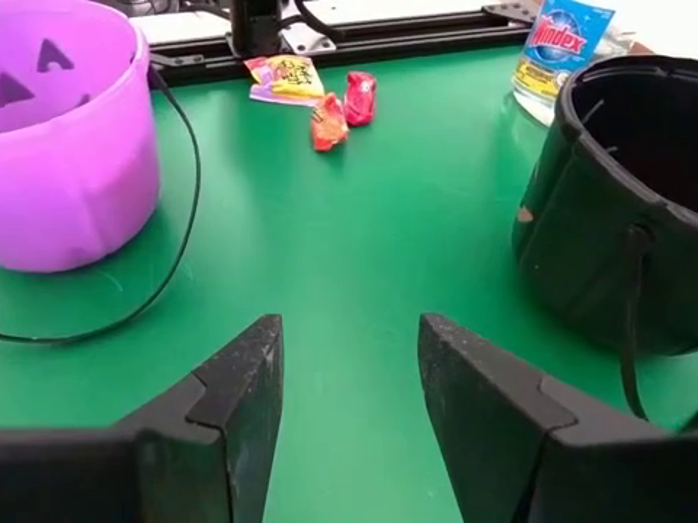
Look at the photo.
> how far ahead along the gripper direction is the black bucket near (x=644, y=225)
Roughly 0.126 meters.
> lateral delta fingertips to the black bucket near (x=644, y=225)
Right: 0.157 meters.
